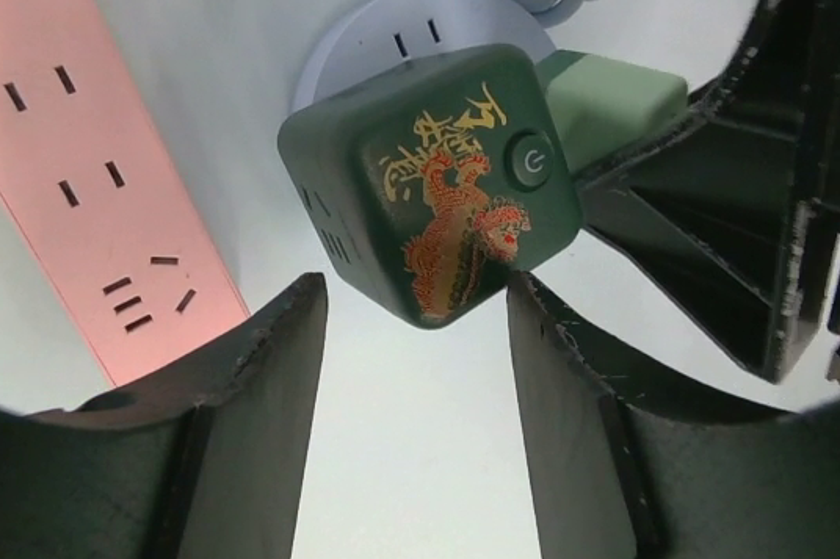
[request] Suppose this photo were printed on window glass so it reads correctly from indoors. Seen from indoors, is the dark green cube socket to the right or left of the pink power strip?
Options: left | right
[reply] right
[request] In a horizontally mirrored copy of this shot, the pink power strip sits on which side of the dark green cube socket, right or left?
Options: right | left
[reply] right
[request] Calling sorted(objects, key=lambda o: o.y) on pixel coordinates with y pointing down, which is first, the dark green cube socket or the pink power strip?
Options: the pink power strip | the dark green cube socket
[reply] the pink power strip
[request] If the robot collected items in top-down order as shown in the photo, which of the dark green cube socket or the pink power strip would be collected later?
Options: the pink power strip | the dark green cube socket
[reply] the dark green cube socket
